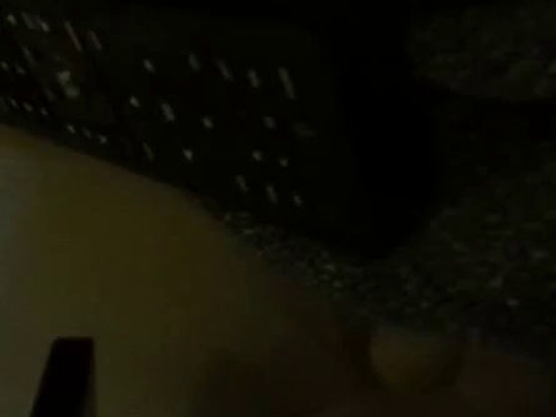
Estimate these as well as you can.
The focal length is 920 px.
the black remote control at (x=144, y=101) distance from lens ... 20.2 cm.
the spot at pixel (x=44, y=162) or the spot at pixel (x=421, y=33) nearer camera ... The spot at pixel (x=421, y=33).
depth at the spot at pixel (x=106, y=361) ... 21.6 cm.
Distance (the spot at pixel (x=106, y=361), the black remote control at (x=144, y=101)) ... 6.3 cm.
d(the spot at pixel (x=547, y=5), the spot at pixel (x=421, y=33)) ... 2.2 cm.
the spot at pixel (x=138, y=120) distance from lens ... 20.9 cm.
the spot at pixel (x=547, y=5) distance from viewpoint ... 15.5 cm.
